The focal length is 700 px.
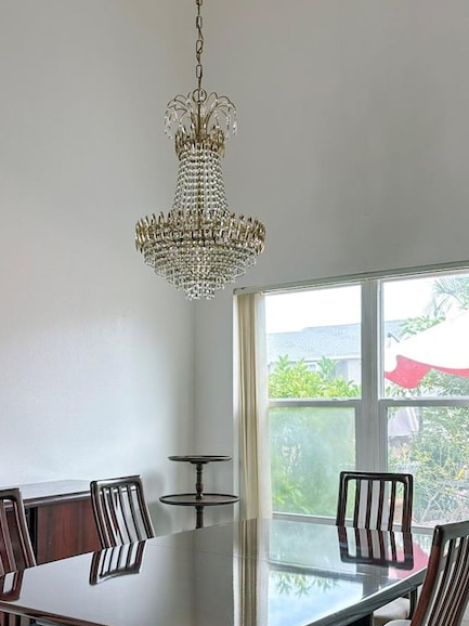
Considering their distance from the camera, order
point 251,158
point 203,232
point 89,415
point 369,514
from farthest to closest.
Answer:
point 251,158
point 89,415
point 369,514
point 203,232

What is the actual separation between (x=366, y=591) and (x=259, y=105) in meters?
4.04

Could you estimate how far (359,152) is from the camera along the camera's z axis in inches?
193

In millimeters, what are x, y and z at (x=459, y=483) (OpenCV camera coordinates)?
(1393, 1057, 4331)

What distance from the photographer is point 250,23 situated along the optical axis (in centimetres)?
547

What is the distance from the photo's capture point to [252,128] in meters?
5.39

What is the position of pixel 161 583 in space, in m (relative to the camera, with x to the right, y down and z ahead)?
(-0.23, 0.88, 2.21)

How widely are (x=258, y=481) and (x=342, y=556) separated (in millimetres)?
2477

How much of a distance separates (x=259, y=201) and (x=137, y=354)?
1.45 metres

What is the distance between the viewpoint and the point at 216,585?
7.16 feet

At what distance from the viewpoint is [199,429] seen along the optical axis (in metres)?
5.45

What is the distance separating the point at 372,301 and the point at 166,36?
256 centimetres

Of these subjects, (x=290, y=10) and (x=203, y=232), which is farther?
(x=290, y=10)

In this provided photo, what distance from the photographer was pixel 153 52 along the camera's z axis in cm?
533

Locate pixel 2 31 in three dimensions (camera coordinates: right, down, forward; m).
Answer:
(-1.32, -1.59, 4.09)

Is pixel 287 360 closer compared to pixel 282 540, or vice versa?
pixel 282 540

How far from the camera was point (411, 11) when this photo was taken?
4780 millimetres

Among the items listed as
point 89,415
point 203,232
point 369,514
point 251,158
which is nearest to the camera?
point 203,232

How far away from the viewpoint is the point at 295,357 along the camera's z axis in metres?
5.17

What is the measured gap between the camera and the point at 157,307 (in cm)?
518

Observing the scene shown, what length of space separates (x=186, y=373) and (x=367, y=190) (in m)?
1.90

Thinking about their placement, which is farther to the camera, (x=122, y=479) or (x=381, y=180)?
(x=381, y=180)

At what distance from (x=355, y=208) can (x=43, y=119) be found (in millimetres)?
2094
